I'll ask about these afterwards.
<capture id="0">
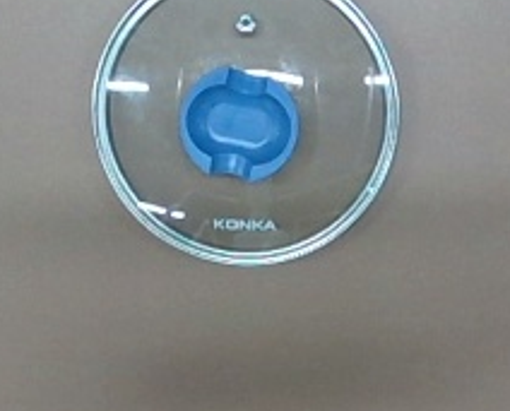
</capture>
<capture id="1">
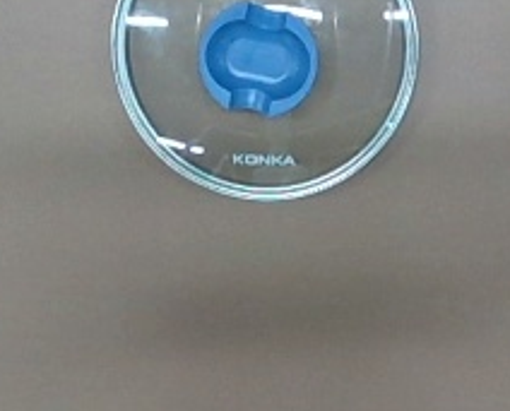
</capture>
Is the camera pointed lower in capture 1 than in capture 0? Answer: yes
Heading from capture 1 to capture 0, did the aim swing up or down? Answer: up
